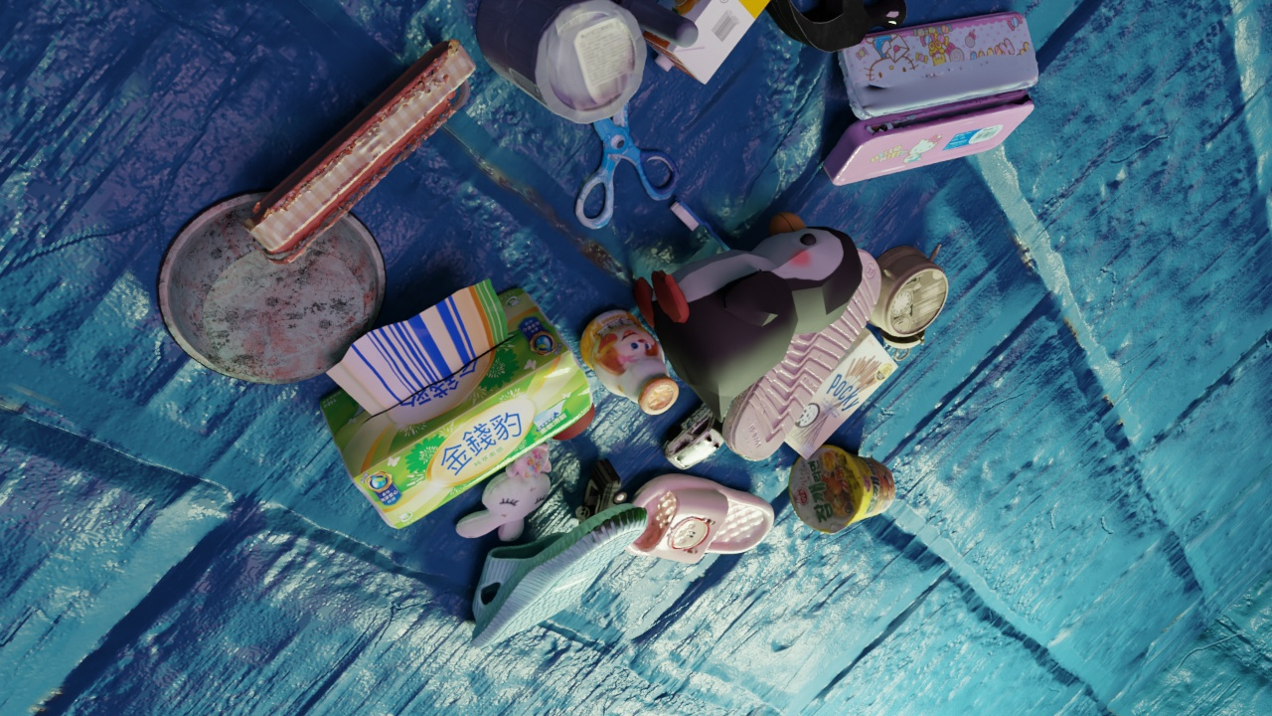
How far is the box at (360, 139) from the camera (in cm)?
59.6
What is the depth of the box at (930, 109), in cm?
83.2
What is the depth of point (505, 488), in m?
0.842
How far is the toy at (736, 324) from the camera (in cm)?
79.0
